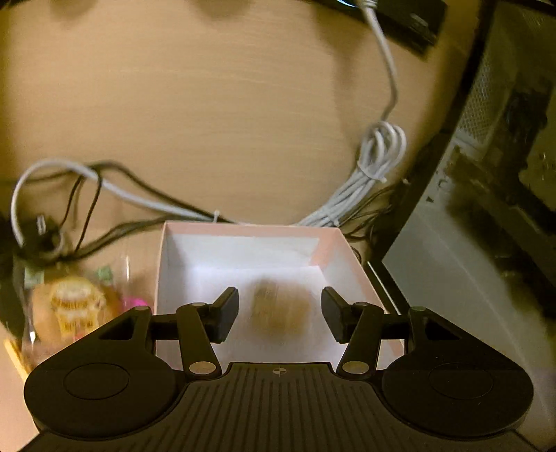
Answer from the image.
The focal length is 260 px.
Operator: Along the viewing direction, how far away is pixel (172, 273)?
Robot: The depth is 255mm.
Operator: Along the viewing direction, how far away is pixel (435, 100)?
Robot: The depth is 288mm.
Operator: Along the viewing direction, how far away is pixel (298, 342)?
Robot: The depth is 248mm.
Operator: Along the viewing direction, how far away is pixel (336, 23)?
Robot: The depth is 209mm.
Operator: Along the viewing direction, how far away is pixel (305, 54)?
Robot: The depth is 228mm.
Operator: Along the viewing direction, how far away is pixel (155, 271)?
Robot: The depth is 272mm.
